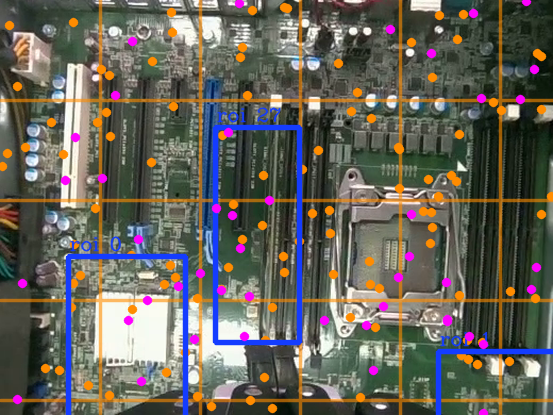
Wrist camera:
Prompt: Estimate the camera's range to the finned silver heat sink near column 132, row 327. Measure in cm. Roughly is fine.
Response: Around 25 centimetres.

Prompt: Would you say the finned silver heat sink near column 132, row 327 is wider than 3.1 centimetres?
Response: Yes.

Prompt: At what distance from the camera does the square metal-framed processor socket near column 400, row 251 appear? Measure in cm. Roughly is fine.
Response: Around 25 centimetres.

